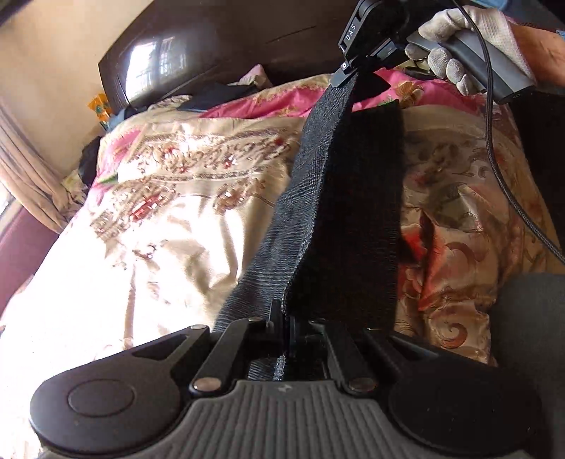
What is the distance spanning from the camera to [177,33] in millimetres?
659

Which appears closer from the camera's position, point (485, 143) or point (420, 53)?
point (420, 53)

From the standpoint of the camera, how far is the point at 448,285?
160 mm

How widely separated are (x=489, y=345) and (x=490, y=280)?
0.174 ft

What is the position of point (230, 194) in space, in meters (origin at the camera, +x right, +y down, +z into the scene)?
(-0.078, -0.078, 0.382)

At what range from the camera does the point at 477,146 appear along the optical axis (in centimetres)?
20.5

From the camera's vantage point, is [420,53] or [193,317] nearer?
[420,53]

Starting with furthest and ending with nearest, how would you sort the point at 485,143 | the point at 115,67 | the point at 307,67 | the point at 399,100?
the point at 115,67 → the point at 307,67 → the point at 399,100 → the point at 485,143

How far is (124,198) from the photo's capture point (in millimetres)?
607

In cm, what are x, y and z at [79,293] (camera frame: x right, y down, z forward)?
(-44.6, 10.3, 44.1)

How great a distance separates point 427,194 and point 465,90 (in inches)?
4.56

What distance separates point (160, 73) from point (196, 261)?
957 mm

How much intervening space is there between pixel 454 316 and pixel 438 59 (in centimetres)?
19.4

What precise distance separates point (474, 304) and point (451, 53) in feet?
0.630

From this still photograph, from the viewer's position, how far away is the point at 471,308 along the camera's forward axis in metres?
0.145

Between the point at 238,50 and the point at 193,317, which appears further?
the point at 238,50

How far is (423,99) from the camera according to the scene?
29.7 centimetres

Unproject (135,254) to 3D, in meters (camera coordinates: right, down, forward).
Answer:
(-0.277, 0.014, 0.438)

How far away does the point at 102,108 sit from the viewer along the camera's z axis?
1.134 metres

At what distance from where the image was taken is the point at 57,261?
0.638 m

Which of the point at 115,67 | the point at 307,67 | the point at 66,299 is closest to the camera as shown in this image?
the point at 66,299

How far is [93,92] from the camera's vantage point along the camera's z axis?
111.5 cm

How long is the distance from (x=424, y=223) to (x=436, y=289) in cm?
6.7
